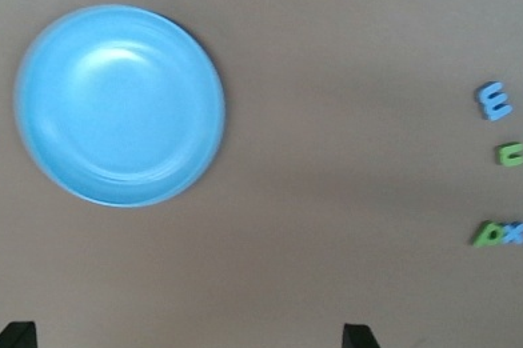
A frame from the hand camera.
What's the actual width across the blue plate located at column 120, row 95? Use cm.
Approx. 20.3 cm.

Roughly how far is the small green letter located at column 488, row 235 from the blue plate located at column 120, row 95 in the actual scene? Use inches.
Approx. 17.0 in.

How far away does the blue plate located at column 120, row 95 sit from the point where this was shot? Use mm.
Approx. 526 mm.

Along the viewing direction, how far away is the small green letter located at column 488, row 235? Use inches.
Approx. 22.6 in.

